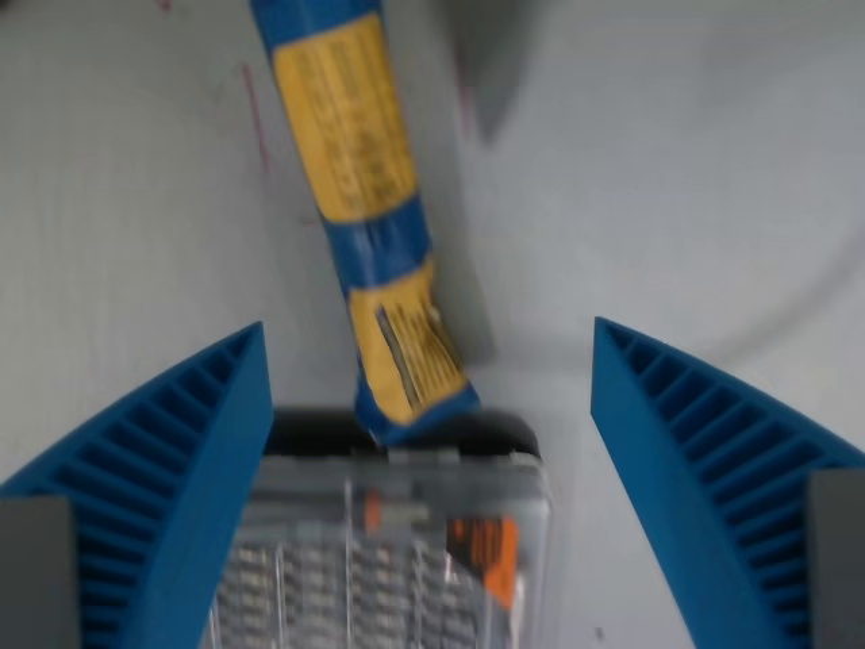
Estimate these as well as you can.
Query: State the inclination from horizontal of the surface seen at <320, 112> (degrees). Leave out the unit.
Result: 23
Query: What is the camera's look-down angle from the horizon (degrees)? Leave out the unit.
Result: 67
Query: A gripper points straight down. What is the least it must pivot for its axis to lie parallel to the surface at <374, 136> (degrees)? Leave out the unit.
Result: 63
